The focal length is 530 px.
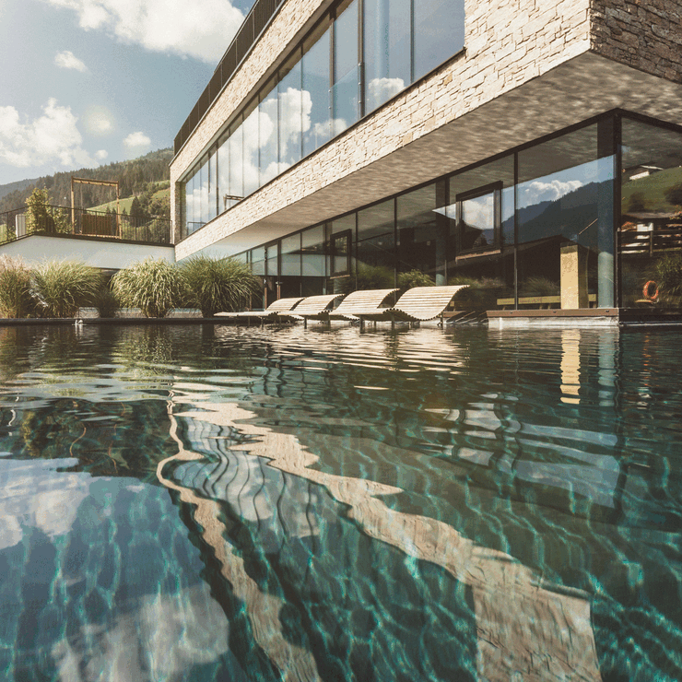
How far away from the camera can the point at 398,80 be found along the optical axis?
374 inches

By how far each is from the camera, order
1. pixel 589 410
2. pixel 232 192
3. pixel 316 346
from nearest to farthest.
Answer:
pixel 589 410 < pixel 316 346 < pixel 232 192

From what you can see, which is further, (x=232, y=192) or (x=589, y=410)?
(x=232, y=192)

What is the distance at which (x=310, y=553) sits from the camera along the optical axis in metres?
0.79

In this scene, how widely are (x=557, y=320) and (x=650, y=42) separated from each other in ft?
12.6

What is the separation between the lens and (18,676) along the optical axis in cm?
55

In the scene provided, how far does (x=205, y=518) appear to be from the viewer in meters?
0.91

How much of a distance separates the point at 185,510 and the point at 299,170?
12499 millimetres

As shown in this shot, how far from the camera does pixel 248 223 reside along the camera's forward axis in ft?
52.7

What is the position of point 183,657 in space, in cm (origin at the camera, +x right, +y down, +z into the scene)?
(-17, 35, 58)

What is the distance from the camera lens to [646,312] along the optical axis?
26.0 ft

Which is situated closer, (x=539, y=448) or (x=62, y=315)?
(x=539, y=448)

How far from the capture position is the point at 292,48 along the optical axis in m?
13.6

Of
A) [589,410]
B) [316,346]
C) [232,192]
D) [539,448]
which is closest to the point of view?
[539,448]

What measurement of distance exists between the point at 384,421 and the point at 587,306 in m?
7.68

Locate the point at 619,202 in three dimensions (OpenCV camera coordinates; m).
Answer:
(4.16, -2.07, 7.90)

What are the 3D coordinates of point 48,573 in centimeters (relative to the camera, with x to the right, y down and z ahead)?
(-41, 33, 74)

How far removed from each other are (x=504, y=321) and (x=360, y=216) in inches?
227

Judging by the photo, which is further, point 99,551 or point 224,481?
point 224,481

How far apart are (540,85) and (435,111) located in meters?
1.76

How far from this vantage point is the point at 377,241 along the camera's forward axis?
1303 cm

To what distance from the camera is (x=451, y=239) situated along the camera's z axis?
1088 cm

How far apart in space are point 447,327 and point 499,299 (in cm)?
126
